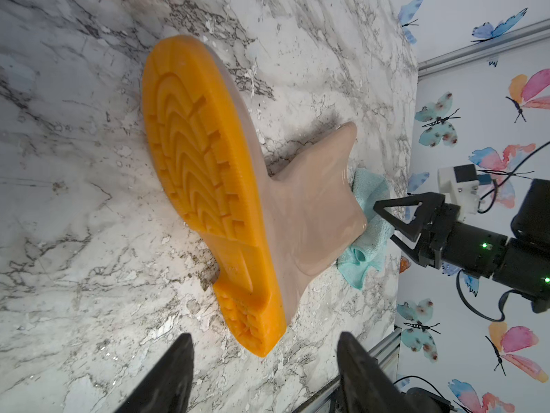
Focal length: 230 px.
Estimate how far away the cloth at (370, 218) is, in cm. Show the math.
Real span ~ 20.9 cm
Edges: (356, 288), (379, 175)
Span in pixels = sqrt((379 - 356)**2 + (288 - 175)**2) = 115 px
Distance = focal length * real span / span in pixels = 230 * 20.9 / 115 = 41.8 cm
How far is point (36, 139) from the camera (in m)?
0.134
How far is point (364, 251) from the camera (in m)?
0.388
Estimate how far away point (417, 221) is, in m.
0.330
